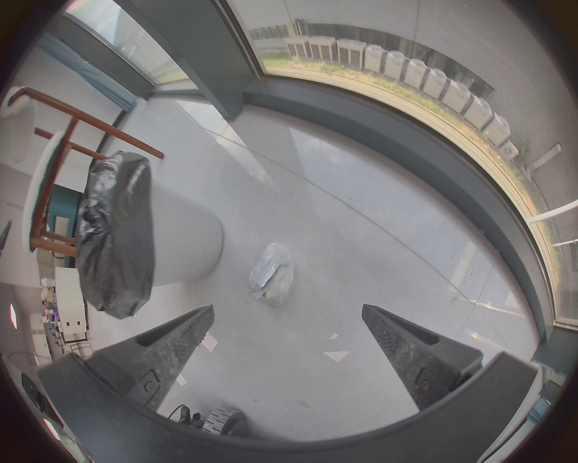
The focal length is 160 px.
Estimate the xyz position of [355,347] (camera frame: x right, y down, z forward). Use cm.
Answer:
(12.3, 21.0, 23.2)

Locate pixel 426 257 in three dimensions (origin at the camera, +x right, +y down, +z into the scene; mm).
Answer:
(252, 46, 225)

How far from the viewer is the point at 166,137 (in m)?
0.517

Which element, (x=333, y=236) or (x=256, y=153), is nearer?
(x=333, y=236)

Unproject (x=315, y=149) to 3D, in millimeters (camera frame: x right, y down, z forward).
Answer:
(60, -181, 316)

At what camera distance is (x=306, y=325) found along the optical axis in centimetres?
26.4

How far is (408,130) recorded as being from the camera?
0.212 m

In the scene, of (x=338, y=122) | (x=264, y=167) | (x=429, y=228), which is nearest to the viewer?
(x=429, y=228)

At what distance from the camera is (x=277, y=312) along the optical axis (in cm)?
28.2

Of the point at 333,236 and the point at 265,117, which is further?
the point at 265,117

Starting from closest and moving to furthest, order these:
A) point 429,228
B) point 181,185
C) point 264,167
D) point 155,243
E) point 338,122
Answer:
point 155,243 → point 429,228 → point 338,122 → point 264,167 → point 181,185

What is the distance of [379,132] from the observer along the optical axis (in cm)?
22.8

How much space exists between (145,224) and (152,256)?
4.4 cm

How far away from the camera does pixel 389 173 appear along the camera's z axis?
0.873 feet

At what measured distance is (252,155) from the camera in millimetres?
359

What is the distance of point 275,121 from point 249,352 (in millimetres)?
560

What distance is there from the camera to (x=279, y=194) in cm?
32.1

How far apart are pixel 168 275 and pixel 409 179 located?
1.547 feet

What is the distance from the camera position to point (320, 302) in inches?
10.43

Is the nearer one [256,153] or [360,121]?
[360,121]

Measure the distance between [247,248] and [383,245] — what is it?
0.266m

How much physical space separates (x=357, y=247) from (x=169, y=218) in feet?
1.005

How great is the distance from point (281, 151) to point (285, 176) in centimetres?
6.9
